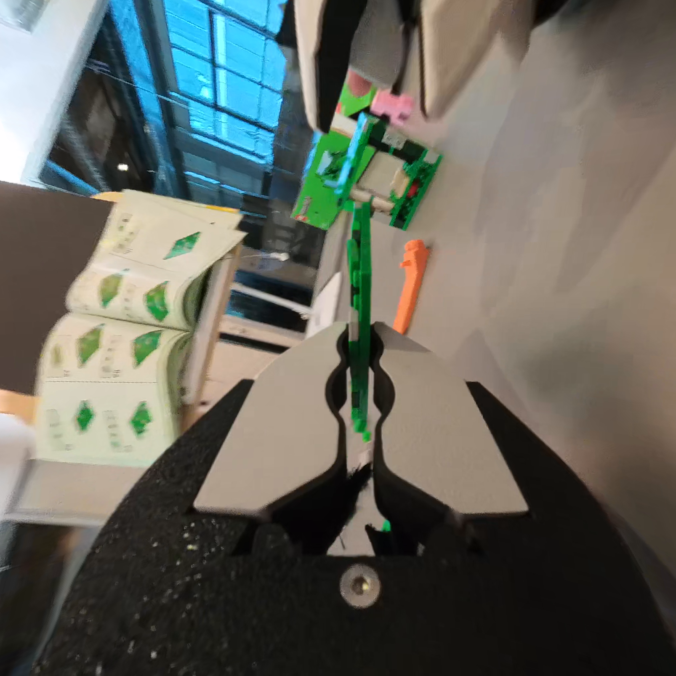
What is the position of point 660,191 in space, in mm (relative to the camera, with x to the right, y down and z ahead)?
(101, -45, 101)

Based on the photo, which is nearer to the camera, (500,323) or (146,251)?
(500,323)

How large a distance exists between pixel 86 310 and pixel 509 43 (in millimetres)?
530

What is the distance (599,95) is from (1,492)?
14.569ft

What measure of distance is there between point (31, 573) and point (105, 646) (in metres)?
4.56

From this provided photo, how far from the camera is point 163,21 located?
14.300 feet

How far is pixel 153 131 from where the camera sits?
5094 millimetres

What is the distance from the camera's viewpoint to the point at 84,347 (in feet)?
1.44

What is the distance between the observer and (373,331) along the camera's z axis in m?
0.12

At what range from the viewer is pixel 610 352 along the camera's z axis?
0.10 metres

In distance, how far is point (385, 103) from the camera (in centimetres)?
36.7

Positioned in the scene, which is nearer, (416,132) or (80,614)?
(80,614)

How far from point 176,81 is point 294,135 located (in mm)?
2419

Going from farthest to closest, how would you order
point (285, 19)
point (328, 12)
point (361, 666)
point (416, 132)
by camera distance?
point (285, 19) → point (416, 132) → point (328, 12) → point (361, 666)

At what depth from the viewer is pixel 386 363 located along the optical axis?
10.1cm

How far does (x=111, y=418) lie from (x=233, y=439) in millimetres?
432

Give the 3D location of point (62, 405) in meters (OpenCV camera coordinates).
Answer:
(-0.338, 0.087, 0.441)

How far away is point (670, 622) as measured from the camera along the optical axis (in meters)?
0.07

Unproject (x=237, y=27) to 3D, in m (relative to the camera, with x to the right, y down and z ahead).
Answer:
(-1.163, -3.715, 4.313)

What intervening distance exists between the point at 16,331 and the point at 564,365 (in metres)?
0.62

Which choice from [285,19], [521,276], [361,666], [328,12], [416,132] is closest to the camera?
[361,666]

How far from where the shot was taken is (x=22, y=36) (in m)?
2.52
